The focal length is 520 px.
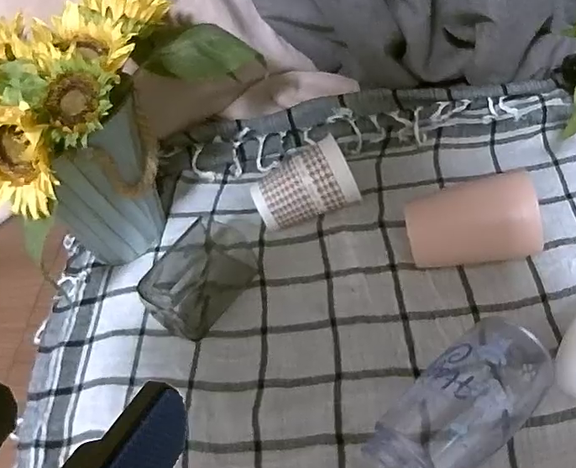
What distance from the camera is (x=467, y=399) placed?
0.267 m

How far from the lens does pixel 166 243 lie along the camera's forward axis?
548mm

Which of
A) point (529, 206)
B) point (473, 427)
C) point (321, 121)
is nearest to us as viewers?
point (473, 427)

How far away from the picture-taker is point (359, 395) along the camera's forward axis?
361mm

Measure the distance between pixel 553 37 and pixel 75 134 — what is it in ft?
1.616

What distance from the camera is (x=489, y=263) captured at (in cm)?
41.3

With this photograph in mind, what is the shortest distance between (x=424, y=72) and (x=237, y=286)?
1.017ft

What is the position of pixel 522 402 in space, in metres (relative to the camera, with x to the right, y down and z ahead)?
(0.134, 0.100, 0.268)

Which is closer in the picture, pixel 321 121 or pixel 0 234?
pixel 321 121

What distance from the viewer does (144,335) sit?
45.9cm

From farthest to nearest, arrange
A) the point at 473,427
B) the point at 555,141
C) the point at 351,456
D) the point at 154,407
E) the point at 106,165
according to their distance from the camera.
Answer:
1. the point at 555,141
2. the point at 106,165
3. the point at 351,456
4. the point at 473,427
5. the point at 154,407

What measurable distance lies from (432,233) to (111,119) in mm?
292

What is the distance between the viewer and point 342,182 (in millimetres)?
471

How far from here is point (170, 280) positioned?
479mm

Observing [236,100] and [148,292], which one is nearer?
[148,292]

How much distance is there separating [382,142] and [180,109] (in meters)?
0.237

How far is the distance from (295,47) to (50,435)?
0.501 meters

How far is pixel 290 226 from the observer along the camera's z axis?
20.10 inches

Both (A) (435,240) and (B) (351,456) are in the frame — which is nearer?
(B) (351,456)

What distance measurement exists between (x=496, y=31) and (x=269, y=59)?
265 millimetres

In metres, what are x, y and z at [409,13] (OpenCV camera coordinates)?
(0.118, -0.229, 0.491)

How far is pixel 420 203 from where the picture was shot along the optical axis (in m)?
0.403

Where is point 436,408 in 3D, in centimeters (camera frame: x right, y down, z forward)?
(8.1, 9.9, 27.1)
